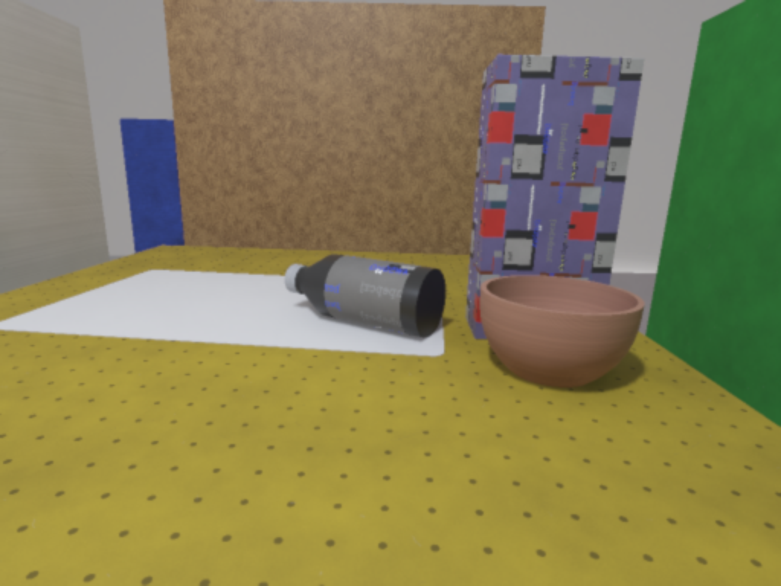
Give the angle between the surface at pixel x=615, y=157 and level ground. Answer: 90°.
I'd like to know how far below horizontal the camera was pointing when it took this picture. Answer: 15°.
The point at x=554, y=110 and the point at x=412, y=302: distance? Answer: 7 inches.
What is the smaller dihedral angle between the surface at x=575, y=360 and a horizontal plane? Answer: 69°.
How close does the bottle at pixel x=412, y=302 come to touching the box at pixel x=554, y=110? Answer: 1 inch.
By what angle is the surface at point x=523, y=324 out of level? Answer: 87°.
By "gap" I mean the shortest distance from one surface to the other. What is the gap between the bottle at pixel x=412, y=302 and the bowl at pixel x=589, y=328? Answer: 2 inches.
